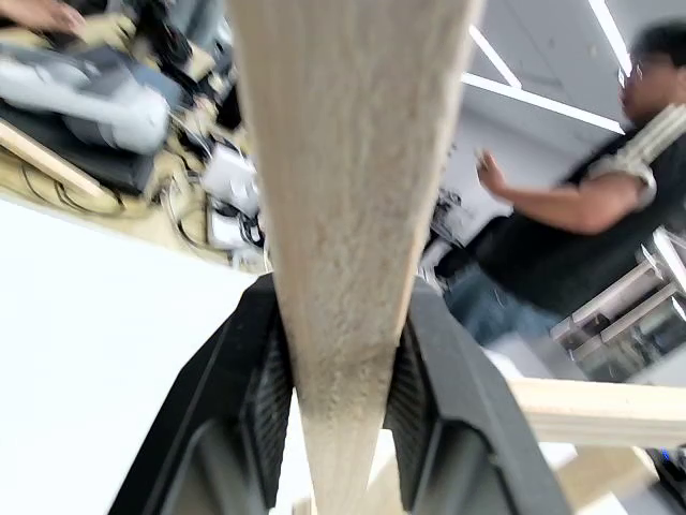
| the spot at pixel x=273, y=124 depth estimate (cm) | 4.0 |
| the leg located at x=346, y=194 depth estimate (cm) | 4.4 |
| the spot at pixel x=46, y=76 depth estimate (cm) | 45.7 |
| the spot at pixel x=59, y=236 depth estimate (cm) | 35.0 |
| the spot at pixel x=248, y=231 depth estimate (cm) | 53.9 |
